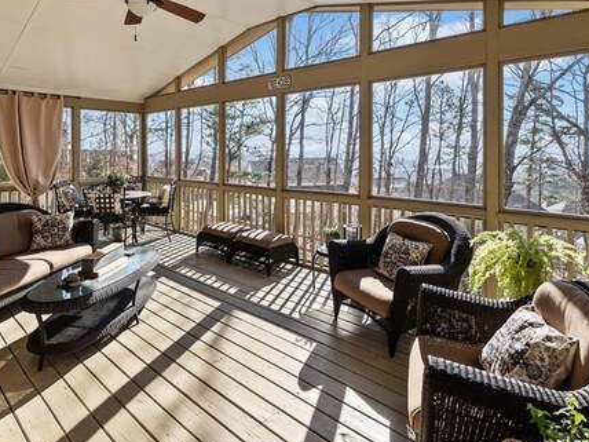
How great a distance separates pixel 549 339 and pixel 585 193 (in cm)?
218

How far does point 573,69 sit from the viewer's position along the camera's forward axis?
3067 millimetres

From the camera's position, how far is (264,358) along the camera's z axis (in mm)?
2969

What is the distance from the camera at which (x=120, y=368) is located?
2.91 m

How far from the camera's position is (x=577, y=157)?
10.3 feet

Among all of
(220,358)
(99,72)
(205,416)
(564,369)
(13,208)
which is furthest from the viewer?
(99,72)

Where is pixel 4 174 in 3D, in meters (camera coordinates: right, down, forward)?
(-4.85, -0.82, 6.77)

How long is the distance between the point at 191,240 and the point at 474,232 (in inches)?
188

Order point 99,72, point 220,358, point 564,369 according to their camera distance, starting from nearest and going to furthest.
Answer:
point 564,369
point 220,358
point 99,72

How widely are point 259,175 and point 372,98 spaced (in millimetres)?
2272

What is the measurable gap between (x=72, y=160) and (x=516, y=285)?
767cm

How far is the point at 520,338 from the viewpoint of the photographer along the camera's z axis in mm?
1730

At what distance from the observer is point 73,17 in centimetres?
498

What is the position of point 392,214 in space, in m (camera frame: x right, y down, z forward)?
(1.16, -0.09, 4.44)

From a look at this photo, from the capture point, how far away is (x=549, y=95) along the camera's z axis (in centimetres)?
322

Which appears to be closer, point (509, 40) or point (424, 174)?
point (509, 40)

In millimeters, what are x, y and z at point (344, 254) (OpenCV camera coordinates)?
(465, 290, 3512)

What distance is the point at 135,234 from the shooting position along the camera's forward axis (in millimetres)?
6905

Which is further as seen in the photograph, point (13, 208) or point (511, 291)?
point (13, 208)

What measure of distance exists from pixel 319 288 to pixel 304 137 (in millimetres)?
2139

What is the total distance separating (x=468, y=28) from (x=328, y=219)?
9.03ft

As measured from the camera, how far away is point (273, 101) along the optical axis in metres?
5.64

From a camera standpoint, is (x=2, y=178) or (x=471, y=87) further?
(x=2, y=178)
